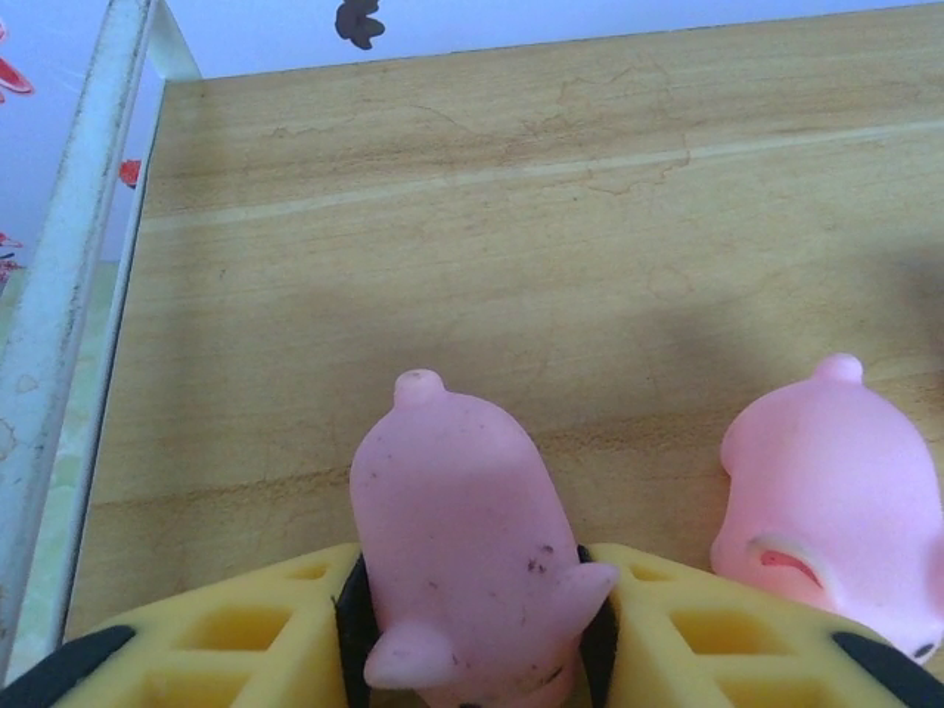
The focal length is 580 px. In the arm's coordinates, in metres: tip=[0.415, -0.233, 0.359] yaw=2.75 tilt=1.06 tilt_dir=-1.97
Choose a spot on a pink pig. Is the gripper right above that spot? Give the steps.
Pink pig: pixel (459, 547)
Going straight down, the gripper lands at: (478, 534)
Error right in the picture ≈ -0.003 m
Error up in the picture ≈ -0.007 m
Picture right, in the arm's axes = (cos(yaw), sin(yaw)) = (cos(2.75), sin(2.75)) = (-0.924, 0.382)
Picture up, in the arm's axes = (-sin(yaw), cos(yaw)) = (-0.382, -0.924)
Move = error right · picture right + error up · picture up = -0.003 · (-0.924, 0.382) + (-0.007) · (-0.382, -0.924) = (0.005, 0.005) m
Goal = tip + move = (0.415, -0.233) + (0.005, 0.005) = (0.420, -0.228) m
Length of the move = √(0.005² + 0.005²) = 0.007 m
Lined up (within 0.02 m)? 0.007 < 0.02, so yes
